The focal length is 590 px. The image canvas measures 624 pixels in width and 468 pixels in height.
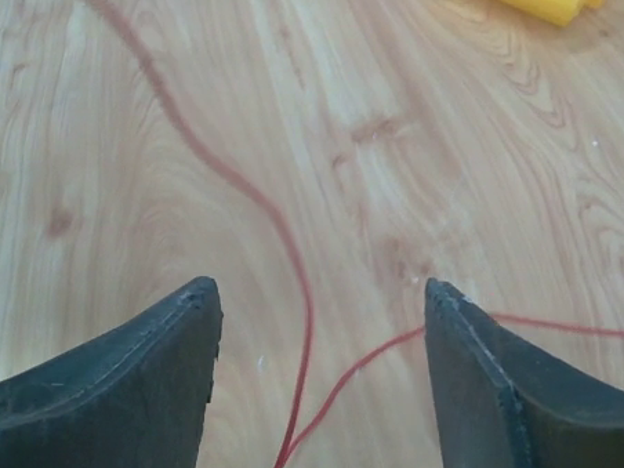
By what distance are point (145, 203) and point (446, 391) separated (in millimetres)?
219

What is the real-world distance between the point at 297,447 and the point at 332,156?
0.495ft

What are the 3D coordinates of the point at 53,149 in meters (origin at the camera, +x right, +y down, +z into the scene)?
(-0.139, -0.045, 0.325)

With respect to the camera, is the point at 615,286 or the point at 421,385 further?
the point at 615,286

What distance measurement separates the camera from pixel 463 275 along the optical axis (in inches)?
10.55

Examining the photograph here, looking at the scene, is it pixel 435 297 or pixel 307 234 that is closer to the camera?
pixel 435 297

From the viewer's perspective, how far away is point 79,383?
86 millimetres

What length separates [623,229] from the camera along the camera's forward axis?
278mm

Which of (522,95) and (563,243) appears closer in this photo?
(563,243)

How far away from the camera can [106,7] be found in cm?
40.1

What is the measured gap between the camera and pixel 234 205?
0.976 ft

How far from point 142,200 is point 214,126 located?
0.060m

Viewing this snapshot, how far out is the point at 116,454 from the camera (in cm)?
8.4

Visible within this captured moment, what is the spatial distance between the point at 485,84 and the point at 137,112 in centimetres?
20.1

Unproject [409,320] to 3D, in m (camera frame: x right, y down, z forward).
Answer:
(0.042, 0.038, 0.256)

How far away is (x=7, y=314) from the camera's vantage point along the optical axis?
267 millimetres

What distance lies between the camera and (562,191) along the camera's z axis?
0.962 feet

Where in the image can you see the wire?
(297,268)
